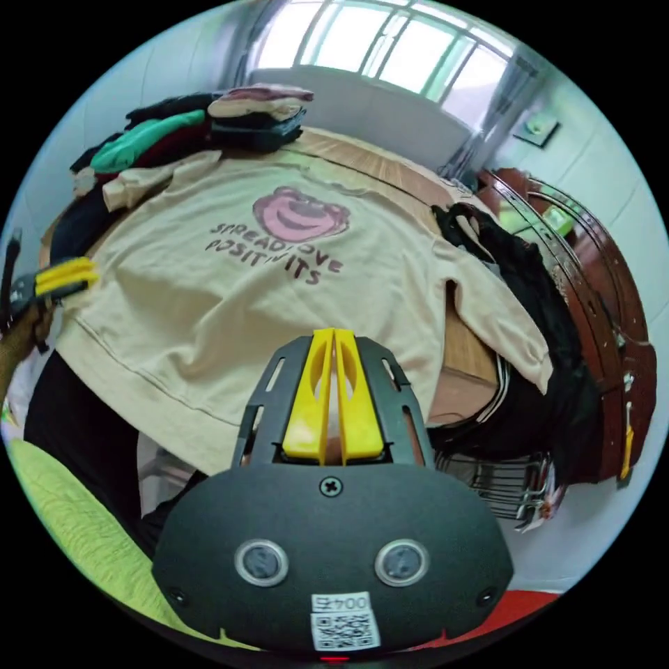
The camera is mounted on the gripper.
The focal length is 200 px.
The spot at pixel (408, 264) to the spot at pixel (398, 221), how far (inches)? Roughly is fine.
8 inches.
How far back from the lens is the spot at pixel (488, 225) (inches)? Roughly is fine.
19 inches.
Distance of the spot at pixel (409, 219) from the lens (inches)? Roughly is fine.
19 inches.
Is the spot at pixel (408, 264) less than 10 inches from the camera? Yes or no?
No.
